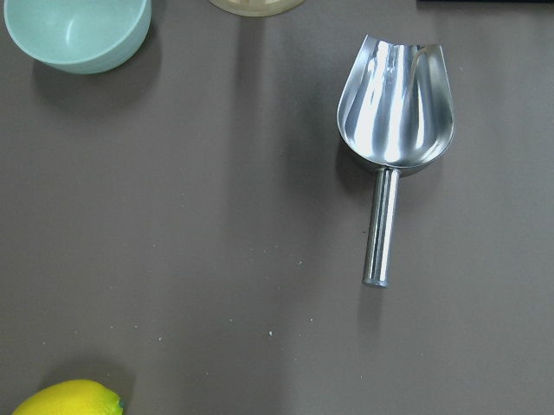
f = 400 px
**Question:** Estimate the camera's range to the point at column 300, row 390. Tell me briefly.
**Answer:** Depth: 13.3 inches.

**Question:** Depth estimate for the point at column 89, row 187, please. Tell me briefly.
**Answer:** The camera is 15.1 inches from the point at column 89, row 187.

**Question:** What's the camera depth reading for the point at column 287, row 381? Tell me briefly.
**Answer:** Close to 13.4 inches.

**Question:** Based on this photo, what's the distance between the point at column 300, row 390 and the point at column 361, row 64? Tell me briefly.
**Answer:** About 11.4 inches, straight-line.

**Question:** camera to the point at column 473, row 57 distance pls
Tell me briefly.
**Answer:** It's 15.1 inches away.

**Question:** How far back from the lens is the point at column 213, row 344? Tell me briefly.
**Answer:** About 13.7 inches.

